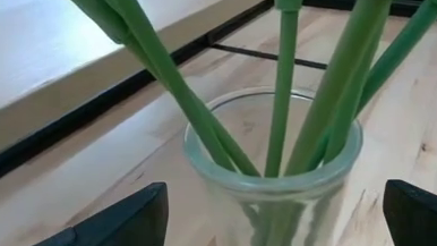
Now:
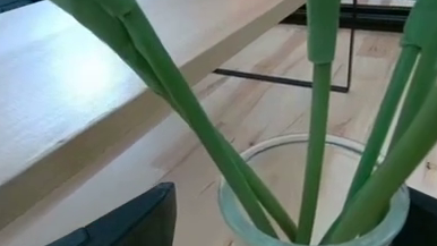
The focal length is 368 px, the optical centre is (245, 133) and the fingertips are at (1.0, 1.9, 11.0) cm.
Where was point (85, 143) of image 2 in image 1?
[70, 87]
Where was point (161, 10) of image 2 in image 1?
out of view
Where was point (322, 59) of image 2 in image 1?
[289, 7]
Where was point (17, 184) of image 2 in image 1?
[2, 116]
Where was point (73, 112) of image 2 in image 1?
[62, 59]
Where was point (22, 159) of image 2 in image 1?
[8, 95]
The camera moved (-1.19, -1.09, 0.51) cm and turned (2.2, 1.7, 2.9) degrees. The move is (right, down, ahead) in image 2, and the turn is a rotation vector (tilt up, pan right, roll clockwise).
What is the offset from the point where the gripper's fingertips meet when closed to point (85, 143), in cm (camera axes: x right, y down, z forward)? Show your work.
Same point in image 1: (70, 87)
Lens distortion: small
Without the rotation = (70, 87) rotated by (-2.2, -1.7, -2.9) degrees = (55, 110)
Shift in y = 110 − 143 = -33 px
Pixels from centre = 110 − 133 = -23 px
Depth = (focal length × move down − pixels from centre × move ahead) / shift = (368 × (-1.09) − (-23) × 0.51) / (-33) = (-401.12 − (-11.73)) / (-33) = -389.39 / (-33) = 11.8 cm
Right of the camera = (x − centre x) × depth / focal length = (85 − 245) × 11.8 / 368 = -5.1 cm
Down from the camera = (y − centre y) × depth / focal length = (143 − 133) × 11.8 / 368 = 0.3 cm
From the fingertips = (right, down, depth) − fingertips = (-5.1, 0.3, 11.8) − (1.0, 1.9, 11.0) = (-6.1, -1.6, 0.8) cm
Between the fingers? no
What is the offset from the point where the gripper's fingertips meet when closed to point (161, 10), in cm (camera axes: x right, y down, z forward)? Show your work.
Same point in image 1: out of view, so can't triangulate
Depth ≈ 23.1 cm
Right of the camera = (x − centre x) × depth / focal length = (161 − 245) × 23.1 / 368 = -5.3 cm
Down from the camera = (y − centre y) × depth / focal length = (10 − 133) × 23.1 / 368 = -7.7 cm
From the fingertips = (right, down, depth) − fingertips = (-5.3, -7.7, 23.1) − (1.0, 1.9, 11.0) = (-6.3, -9.6, 12.1) cm
Between the fingers? no
